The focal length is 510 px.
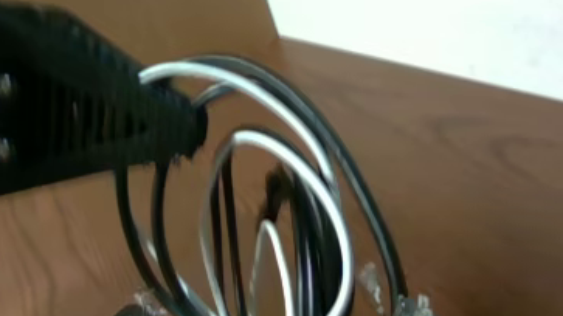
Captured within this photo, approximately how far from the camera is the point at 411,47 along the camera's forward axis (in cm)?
74.8

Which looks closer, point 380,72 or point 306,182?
point 306,182

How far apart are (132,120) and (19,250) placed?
0.631 meters

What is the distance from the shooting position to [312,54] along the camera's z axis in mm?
927

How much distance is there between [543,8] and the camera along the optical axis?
1.791ft

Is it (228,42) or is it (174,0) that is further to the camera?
(228,42)

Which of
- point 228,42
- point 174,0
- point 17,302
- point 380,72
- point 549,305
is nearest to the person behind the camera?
point 549,305

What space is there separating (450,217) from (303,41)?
597mm

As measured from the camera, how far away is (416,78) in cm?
73.4

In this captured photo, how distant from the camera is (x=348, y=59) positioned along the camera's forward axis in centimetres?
85.8

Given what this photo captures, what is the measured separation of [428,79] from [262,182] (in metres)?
0.281

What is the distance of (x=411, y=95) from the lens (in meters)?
0.701

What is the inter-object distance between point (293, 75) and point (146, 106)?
2.406 feet

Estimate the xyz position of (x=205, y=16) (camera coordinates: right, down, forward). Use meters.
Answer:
(-0.147, -0.274, 0.970)

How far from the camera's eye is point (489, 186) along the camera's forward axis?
0.511 meters

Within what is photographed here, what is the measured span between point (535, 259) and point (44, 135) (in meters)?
0.400

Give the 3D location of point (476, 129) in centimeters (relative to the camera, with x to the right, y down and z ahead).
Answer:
(22.6, -3.3, 59.3)

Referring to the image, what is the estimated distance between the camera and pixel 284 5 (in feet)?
3.237

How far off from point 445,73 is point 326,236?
2.051ft

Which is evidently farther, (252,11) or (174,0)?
(252,11)

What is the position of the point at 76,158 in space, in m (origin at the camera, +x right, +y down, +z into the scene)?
(-0.069, 0.000, 0.166)

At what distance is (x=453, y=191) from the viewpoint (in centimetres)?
52.0

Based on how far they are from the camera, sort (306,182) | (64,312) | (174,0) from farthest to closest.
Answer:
(174,0) → (64,312) → (306,182)
